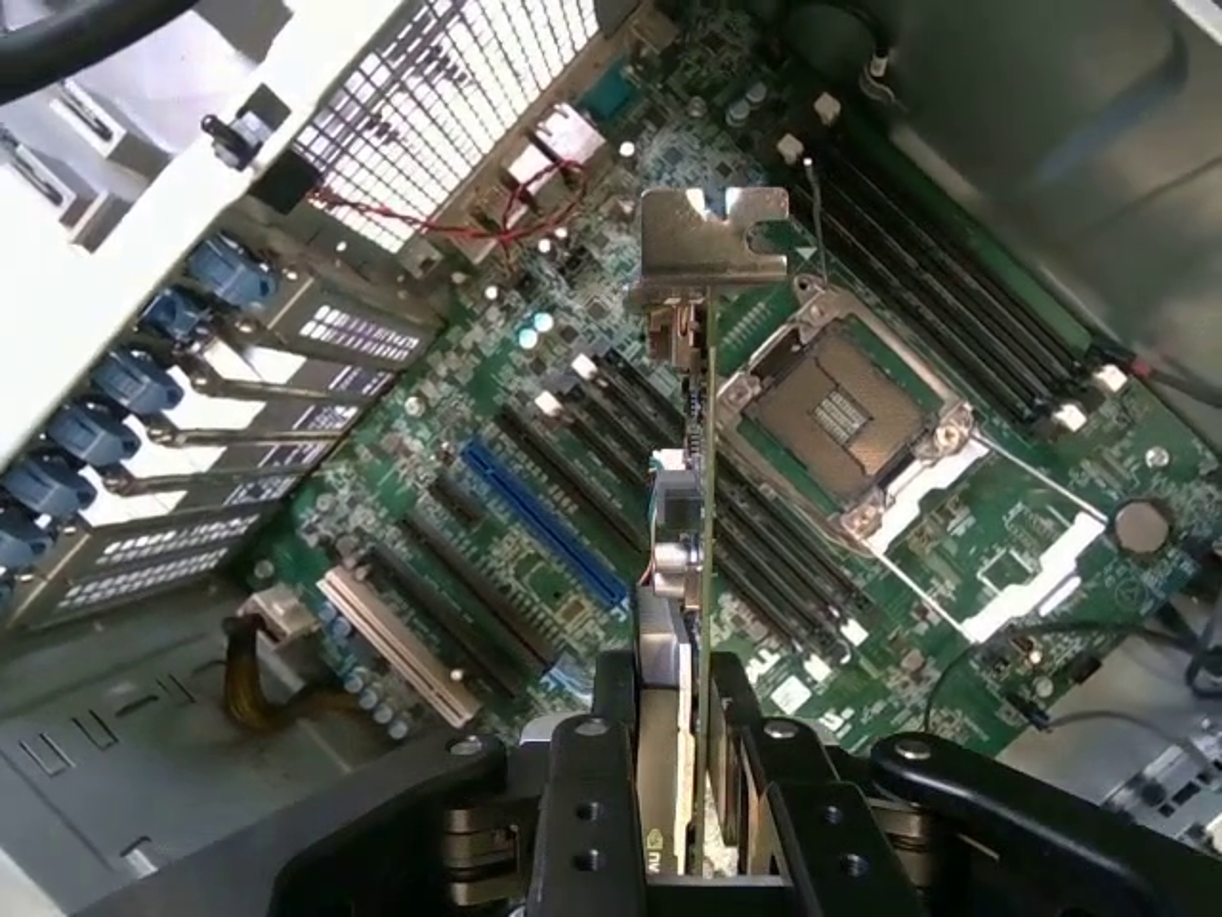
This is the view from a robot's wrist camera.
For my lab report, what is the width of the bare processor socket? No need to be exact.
0.08 m
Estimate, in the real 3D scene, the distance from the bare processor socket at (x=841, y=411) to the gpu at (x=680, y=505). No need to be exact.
0.17 m
